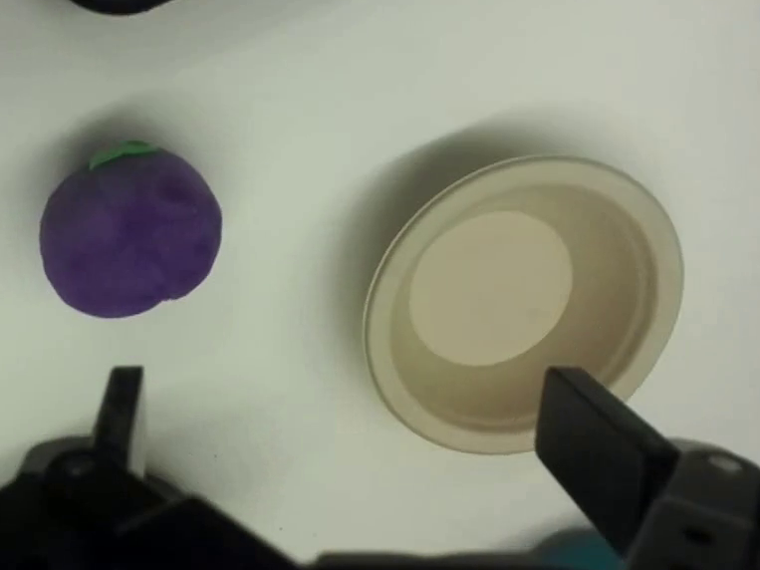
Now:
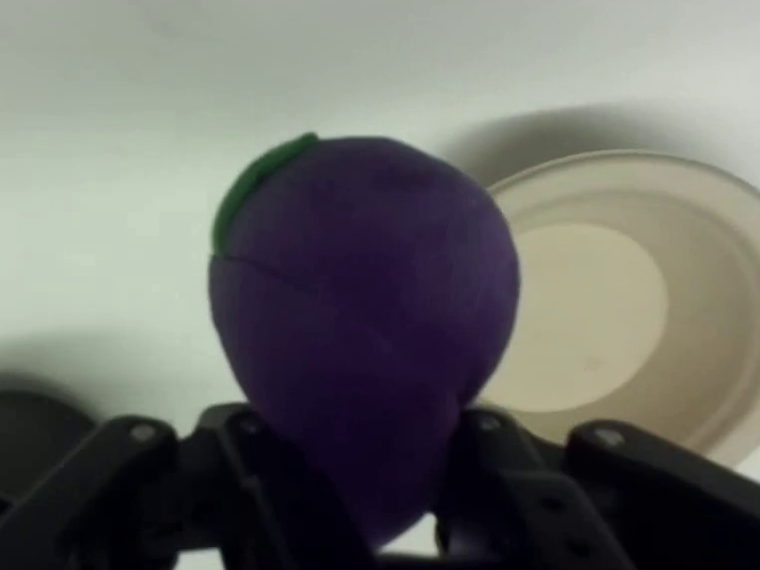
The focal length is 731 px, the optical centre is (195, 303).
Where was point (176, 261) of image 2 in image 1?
[184, 330]
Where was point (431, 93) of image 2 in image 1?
[352, 150]
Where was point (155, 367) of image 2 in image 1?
[187, 418]
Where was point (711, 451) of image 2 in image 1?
[633, 365]
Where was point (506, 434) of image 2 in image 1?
on the gripper
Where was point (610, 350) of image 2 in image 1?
[538, 305]
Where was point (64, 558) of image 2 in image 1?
on the gripper
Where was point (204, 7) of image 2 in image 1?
[159, 131]
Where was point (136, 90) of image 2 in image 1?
hidden
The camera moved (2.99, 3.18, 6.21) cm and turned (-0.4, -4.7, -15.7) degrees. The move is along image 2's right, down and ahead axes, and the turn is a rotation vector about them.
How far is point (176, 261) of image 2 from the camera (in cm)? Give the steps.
Same point in image 1: (184, 330)
Lens distortion: small
With the camera's turn undone = (184, 330) rotated by (0.4, 4.7, 15.7) degrees = (237, 329)
Disparity in y = 329 - 261 = 68 px
Pixels from centre = 329 - 303 = 26 px
Depth = (focal length × move down - pixels from centre × move ahead) / disparity = (731 × 3.18 - 26 × 6.21) / 68 = (2324.58 - 161.46) / 68 = 2163.12 / 68 = 31.8 cm
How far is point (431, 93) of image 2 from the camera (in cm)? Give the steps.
Same point in image 1: (352, 150)
Lens distortion: small
With the camera's turn undone = (352, 150) rotated by (0.4, 4.7, 15.7) degrees = (453, 199)
Disparity in y = 199 - 93 = 106 px
Pixels from centre = 199 - 303 = -104 px
Depth = (focal length × move down - pixels from centre × move ahead) / disparity = (731 × 3.18 - (-104) × 6.21) / 106 = (2324.58 - (-645.84)) / 106 = 2970.42 / 106 = 28.0 cm
